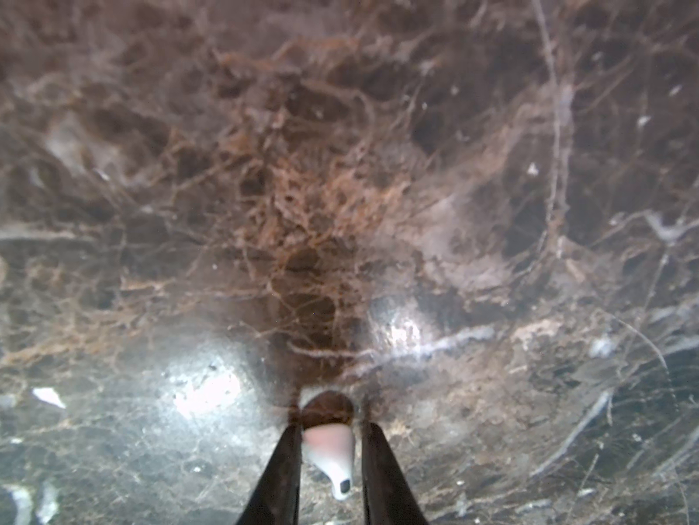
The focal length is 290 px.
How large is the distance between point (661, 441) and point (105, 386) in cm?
20.0

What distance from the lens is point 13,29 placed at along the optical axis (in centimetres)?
5.2

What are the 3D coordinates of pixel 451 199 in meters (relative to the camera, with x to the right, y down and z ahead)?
(0.026, -0.015, 0.077)

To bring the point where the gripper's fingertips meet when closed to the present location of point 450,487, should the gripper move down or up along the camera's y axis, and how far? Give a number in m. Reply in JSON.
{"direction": "down", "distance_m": 0.028}

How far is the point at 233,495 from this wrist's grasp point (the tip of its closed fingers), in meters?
0.04

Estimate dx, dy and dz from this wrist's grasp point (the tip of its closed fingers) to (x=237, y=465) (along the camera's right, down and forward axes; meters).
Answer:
(-0.030, 0.011, 0.002)

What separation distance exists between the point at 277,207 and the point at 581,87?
75 millimetres

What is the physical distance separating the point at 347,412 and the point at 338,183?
0.221 feet

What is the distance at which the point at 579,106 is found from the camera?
0.07 m

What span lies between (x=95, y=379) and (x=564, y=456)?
0.17 metres

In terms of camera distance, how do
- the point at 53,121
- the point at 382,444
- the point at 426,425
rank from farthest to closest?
1. the point at 426,425
2. the point at 382,444
3. the point at 53,121

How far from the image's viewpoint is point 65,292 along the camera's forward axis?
68 millimetres

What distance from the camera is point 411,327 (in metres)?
0.09

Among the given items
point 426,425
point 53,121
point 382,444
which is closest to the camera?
point 53,121

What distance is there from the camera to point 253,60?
60 mm

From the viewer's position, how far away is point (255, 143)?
6.5 centimetres

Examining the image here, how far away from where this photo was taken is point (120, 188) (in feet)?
0.21

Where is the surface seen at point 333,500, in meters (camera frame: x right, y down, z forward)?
(-0.006, 0.084, 0.107)

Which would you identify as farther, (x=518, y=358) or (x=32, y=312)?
(x=518, y=358)

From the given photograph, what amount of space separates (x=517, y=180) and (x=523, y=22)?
0.03 meters

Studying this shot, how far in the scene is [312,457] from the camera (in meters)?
0.09

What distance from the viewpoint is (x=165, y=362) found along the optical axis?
79mm

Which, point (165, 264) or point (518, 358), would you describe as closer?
point (165, 264)

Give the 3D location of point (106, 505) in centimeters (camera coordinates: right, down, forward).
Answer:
(-8.3, 7.8, 9.2)

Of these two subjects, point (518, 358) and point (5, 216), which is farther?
point (518, 358)

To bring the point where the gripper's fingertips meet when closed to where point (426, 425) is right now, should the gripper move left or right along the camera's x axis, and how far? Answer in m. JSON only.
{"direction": "right", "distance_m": 0.034}

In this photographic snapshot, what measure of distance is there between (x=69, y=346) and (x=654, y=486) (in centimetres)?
22.5
